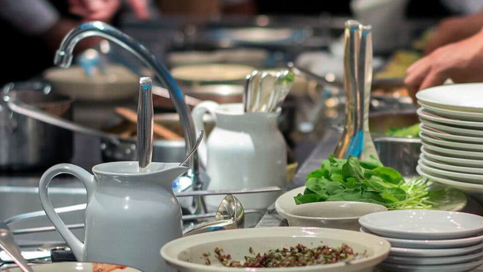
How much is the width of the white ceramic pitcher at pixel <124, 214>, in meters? 0.15 meters
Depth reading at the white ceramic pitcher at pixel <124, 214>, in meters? 1.53 meters
